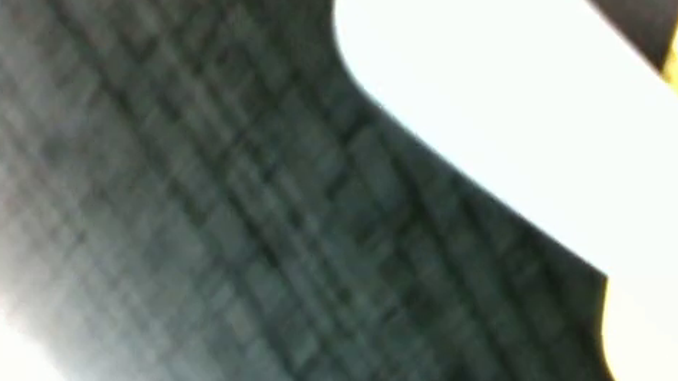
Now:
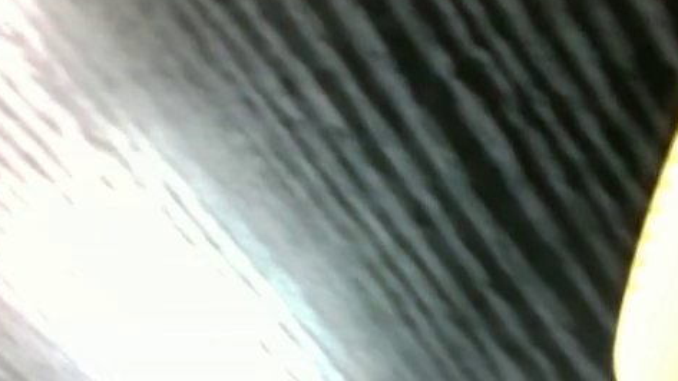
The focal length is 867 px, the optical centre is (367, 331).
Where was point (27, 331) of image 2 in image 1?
out of view
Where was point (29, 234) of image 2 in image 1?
out of view
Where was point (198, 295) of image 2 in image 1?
out of view
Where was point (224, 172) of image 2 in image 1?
out of view
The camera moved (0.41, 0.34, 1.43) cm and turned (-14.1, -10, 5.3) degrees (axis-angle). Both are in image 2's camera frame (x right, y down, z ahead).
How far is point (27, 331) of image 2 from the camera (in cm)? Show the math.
In image 1: out of view, so can't triangulate
Depth ≈ 13.7 cm
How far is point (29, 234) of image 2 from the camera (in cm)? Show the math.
In image 1: out of view, so can't triangulate
Depth ≈ 12.6 cm
